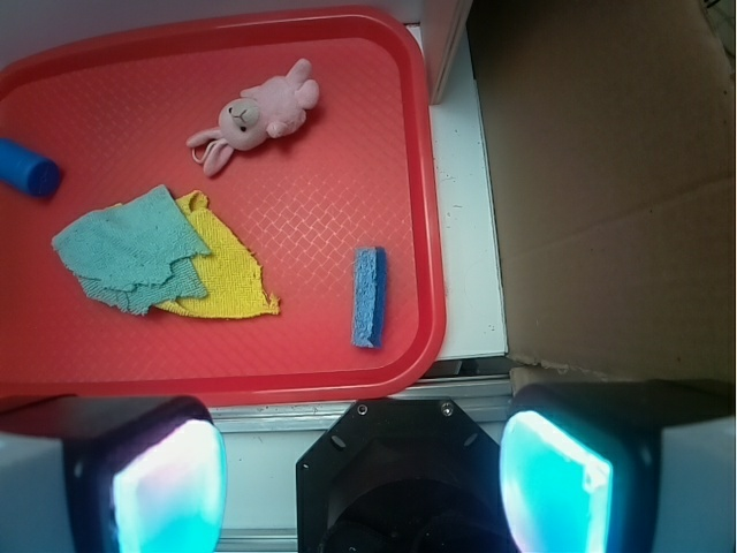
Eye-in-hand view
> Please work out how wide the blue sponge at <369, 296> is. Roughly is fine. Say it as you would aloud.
Two centimetres.
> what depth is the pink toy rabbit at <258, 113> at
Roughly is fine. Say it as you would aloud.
Twenty-eight centimetres.
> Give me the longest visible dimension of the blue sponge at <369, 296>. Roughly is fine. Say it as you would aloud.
Seven centimetres.
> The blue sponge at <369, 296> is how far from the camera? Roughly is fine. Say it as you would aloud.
Twenty-eight centimetres.
